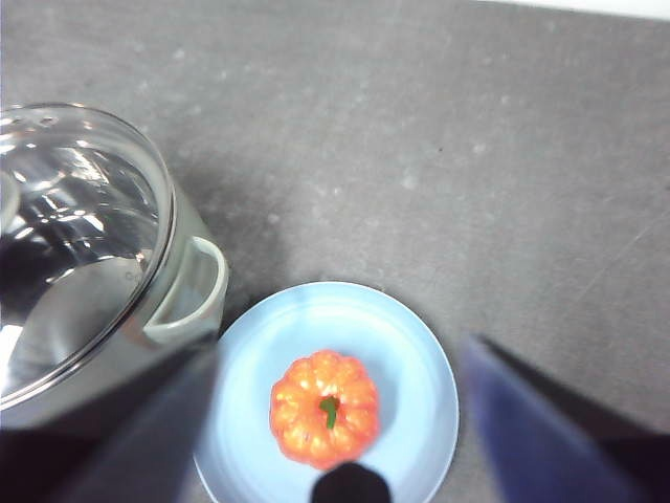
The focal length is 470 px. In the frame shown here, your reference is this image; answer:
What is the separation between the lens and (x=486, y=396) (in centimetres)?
11.2

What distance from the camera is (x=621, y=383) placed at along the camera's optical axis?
0.367 meters

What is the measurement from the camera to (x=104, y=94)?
0.582 metres

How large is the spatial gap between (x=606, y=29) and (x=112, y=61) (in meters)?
0.629

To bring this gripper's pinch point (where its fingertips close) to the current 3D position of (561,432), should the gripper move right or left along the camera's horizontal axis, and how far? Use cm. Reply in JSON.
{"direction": "right", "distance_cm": 3.8}

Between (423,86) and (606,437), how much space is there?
532 mm

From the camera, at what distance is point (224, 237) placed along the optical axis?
0.461 meters

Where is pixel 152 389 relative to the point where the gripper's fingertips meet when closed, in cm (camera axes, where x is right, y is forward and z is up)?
(-3.7, -4.2, -0.1)

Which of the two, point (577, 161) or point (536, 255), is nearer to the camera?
point (536, 255)

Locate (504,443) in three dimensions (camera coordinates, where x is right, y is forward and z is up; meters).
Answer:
(0.035, 0.104, -0.043)

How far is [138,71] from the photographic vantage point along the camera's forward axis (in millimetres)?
601

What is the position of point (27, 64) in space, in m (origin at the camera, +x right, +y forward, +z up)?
(-0.418, 0.625, 0.246)

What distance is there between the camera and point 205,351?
0.375ft

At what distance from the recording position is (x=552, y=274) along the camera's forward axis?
41.9 cm

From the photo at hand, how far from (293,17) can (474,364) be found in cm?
63.5

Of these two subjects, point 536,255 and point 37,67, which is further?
point 37,67

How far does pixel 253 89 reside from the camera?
0.572 meters

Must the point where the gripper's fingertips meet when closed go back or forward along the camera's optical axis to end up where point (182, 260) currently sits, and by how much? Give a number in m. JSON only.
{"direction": "forward", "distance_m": 0.173}

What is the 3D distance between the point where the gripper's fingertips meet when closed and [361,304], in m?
0.268

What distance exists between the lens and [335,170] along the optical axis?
498 millimetres

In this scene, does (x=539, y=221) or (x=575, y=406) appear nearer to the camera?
(x=575, y=406)

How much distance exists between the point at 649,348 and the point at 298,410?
28.4 centimetres

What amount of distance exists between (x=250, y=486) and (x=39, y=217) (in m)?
0.274

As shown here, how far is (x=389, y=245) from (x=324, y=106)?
0.671 feet

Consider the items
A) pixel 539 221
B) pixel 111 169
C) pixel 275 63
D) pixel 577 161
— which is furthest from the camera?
pixel 275 63

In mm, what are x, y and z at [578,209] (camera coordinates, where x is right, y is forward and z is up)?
(224, 453, 39)

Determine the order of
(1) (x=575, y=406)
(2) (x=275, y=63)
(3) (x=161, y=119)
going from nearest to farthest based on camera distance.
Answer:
(1) (x=575, y=406)
(3) (x=161, y=119)
(2) (x=275, y=63)
